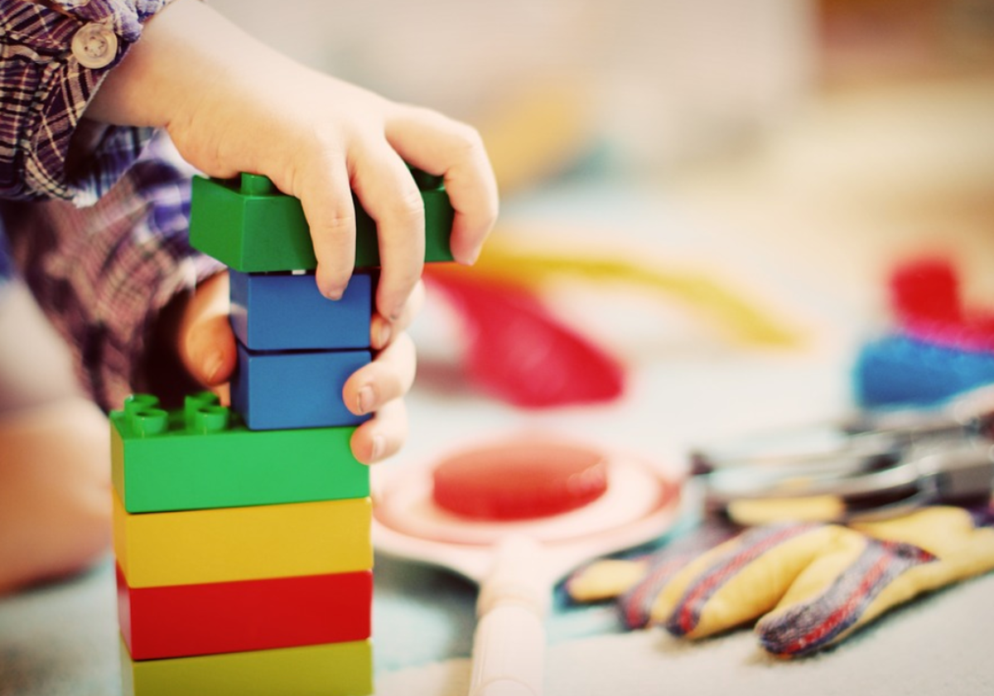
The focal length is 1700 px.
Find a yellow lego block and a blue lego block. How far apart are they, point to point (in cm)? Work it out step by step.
Yellow lego block: at (243, 542), depth ≈ 43.4 cm
Blue lego block: at (299, 312), depth ≈ 42.9 cm
Gap across the image ≈ 6.0 cm
Depth gap = 43.4 - 42.9 = 0.5 cm
Straight-line distance = √(gap across the image² + depth gap²) = √(6.0² + 0.5²) = 6.0 cm
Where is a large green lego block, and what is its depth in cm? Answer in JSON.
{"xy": [285, 229], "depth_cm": 42.0}
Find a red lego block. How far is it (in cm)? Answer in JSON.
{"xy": [243, 615], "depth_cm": 43.6}
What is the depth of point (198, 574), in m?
0.432
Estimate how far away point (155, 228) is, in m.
0.562
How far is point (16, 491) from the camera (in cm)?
54.4
